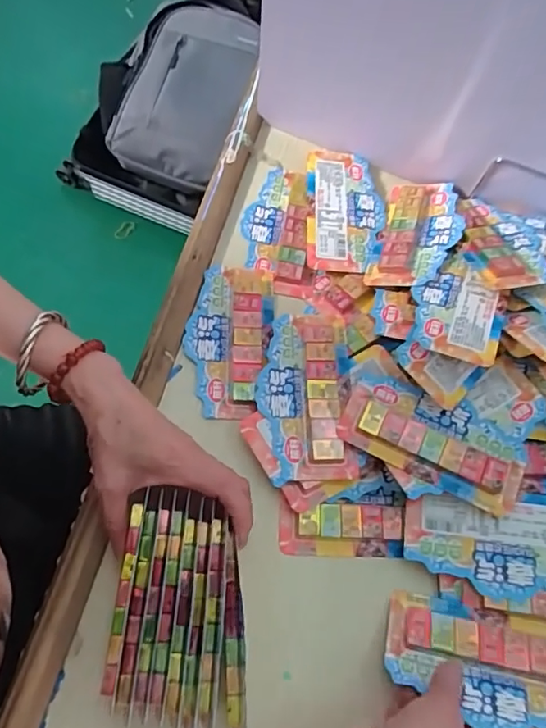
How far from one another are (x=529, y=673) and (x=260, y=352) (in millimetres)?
310

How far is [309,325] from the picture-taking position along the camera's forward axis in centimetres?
46.9

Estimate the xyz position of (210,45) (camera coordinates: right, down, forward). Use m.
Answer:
(-0.140, -0.710, 1.181)

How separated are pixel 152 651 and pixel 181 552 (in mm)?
64

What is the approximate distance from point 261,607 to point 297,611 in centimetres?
2.7

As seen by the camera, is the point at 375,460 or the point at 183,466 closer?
the point at 183,466

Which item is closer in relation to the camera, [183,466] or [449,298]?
[183,466]

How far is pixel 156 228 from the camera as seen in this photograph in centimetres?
123.1

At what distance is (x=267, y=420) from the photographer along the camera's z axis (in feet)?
1.430

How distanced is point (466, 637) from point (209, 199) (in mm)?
442

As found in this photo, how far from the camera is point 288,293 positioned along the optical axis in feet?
1.648

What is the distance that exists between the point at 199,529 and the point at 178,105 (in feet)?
3.503

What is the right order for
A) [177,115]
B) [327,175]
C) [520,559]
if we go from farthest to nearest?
[177,115]
[327,175]
[520,559]

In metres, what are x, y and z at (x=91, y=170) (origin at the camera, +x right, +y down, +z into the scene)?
(-0.395, -0.420, 1.152)

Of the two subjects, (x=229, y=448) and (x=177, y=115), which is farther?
(x=177, y=115)

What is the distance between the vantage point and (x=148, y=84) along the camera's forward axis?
1183 millimetres

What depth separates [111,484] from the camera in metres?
0.359

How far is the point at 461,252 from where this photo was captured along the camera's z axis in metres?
0.481

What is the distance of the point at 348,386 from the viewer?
17.70 inches

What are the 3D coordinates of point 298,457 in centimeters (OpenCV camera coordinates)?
(2.0, 7.5, 42.5)

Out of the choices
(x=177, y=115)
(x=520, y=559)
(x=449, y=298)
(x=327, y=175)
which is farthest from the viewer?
(x=177, y=115)

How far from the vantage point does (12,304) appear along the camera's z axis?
36.4cm

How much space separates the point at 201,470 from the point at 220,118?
1.024 m
